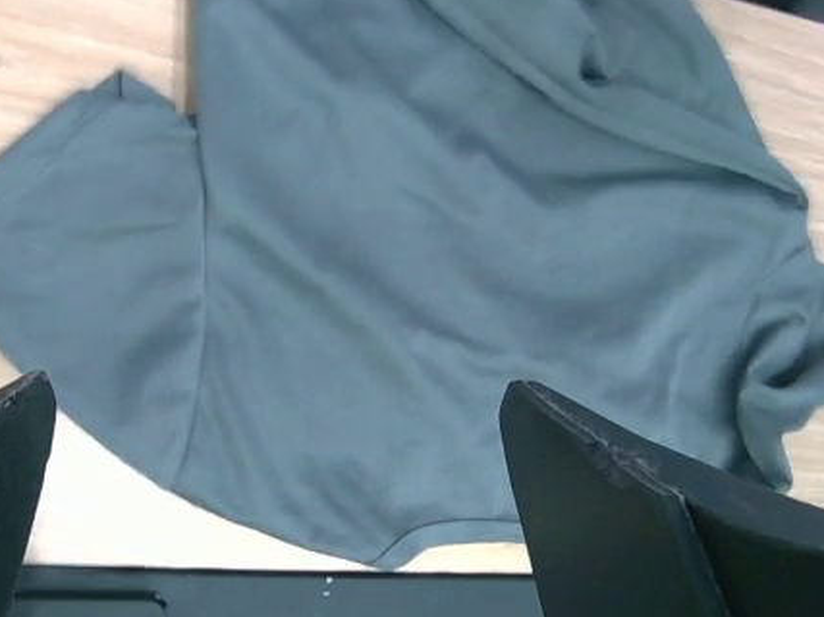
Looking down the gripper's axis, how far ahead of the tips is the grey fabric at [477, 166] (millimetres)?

Close to 240 mm.

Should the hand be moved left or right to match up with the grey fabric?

Easy: right.

